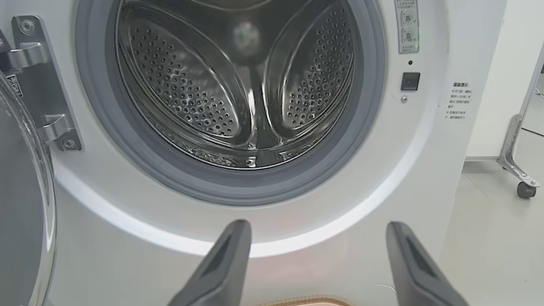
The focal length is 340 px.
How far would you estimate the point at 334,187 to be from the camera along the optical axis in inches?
17.95

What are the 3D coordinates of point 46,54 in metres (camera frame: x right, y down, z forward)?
(-0.218, -0.094, 0.376)

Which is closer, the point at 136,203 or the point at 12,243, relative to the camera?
the point at 12,243

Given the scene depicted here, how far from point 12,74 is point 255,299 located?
39.0cm

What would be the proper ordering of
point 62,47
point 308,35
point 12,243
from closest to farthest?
point 12,243
point 62,47
point 308,35

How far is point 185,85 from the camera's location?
0.781m

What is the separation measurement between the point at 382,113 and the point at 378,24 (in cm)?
10.3

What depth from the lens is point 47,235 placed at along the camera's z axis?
26.2 centimetres

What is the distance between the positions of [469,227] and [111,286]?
862 millimetres

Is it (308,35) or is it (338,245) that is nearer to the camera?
(338,245)

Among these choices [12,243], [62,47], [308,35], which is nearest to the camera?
[12,243]

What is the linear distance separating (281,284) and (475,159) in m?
0.972

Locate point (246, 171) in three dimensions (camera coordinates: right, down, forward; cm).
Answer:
(-3.4, 2.8, 47.4)

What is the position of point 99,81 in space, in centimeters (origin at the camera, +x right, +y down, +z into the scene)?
(-17.7, -7.2, 39.4)

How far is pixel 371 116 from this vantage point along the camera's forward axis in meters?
0.414

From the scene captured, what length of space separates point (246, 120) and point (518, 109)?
0.892 meters

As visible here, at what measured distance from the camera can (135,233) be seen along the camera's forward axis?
0.447 meters

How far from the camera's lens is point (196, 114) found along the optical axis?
0.800 metres

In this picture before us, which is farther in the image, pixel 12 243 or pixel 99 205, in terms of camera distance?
pixel 99 205

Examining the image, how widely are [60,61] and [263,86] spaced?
421 mm

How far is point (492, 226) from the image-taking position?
0.866m

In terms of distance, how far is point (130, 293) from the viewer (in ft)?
1.598

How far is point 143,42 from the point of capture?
0.758 metres
